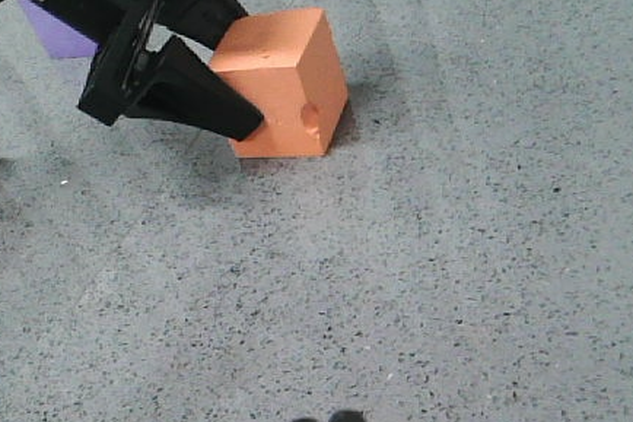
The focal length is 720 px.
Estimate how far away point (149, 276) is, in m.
0.39
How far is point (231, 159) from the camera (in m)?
0.45
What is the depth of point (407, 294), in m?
0.34
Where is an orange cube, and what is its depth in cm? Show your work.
Location: (277, 57)
Edges: (261, 14), (300, 155)
Span in the image = sqrt((300 - 261)^2 + (155 - 14)^2) = 146 px
Real span ≈ 8.6 cm
Depth = focal length * real span / span in the image = 720 * 8.6 / 146 = 42.4 cm
